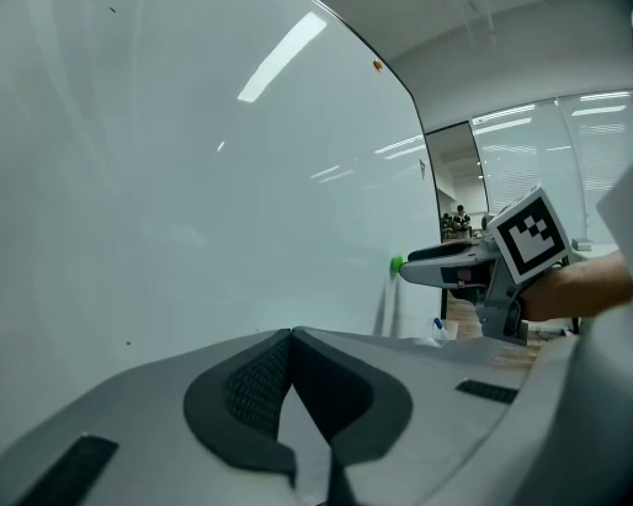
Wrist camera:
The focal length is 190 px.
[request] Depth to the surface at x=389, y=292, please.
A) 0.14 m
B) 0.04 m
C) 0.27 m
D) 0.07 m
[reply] C
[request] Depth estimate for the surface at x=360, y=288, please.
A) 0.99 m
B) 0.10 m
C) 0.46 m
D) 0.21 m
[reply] D
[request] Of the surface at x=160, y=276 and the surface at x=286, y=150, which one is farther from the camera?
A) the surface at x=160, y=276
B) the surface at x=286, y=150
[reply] B
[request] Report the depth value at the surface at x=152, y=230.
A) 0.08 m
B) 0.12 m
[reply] A
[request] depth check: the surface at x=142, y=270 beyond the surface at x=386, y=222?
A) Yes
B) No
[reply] B
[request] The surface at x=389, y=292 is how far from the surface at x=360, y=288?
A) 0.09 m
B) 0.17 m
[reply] A
